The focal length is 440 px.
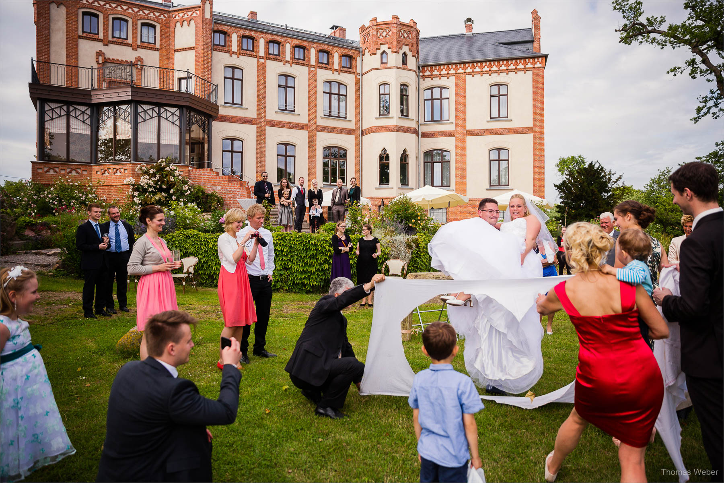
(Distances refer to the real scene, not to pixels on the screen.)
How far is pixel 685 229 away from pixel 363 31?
2451 cm

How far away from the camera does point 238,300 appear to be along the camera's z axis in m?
5.51

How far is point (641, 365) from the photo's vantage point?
8.64ft

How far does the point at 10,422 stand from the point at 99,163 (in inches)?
821

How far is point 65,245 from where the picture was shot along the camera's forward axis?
43.3ft

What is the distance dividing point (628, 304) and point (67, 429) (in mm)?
4644

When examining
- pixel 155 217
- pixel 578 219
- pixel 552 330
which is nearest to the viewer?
pixel 155 217

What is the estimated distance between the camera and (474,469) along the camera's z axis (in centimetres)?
235

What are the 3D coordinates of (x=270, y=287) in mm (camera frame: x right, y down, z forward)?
(-1284, 649, 6133)

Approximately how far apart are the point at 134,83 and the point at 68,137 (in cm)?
474

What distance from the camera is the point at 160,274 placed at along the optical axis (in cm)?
495

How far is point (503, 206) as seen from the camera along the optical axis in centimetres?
2091

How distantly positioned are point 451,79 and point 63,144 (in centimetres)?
2111

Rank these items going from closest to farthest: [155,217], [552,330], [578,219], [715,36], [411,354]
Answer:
[155,217], [411,354], [552,330], [715,36], [578,219]

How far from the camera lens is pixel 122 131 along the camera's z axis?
20.8 meters

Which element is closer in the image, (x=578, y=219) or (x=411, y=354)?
(x=411, y=354)

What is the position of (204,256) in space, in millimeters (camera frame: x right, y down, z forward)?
(-4786, 472, 13258)

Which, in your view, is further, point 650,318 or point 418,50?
point 418,50

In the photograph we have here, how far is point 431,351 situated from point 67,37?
26.8 metres

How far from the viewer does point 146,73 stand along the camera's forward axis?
2345 centimetres

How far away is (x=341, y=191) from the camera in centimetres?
1639

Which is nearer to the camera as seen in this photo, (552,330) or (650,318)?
(650,318)

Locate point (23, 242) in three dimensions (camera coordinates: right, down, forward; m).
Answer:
(-11.95, 0.04, 15.36)
